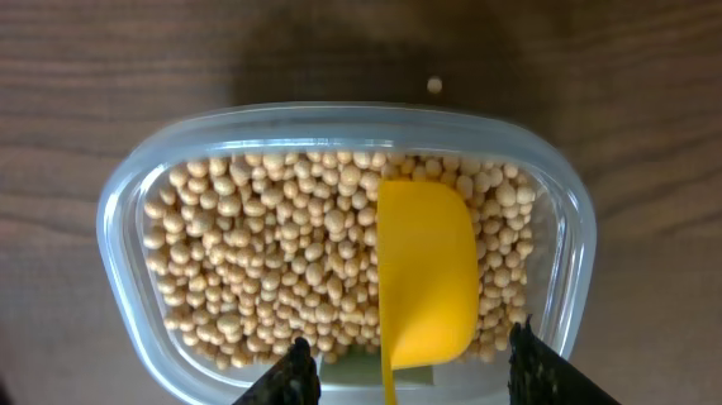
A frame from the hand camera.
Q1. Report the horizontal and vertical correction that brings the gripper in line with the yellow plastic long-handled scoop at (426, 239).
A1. right by 8 millimeters, up by 12 millimeters

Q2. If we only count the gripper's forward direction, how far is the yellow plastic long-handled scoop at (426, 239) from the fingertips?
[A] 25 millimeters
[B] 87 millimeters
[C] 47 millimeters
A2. C

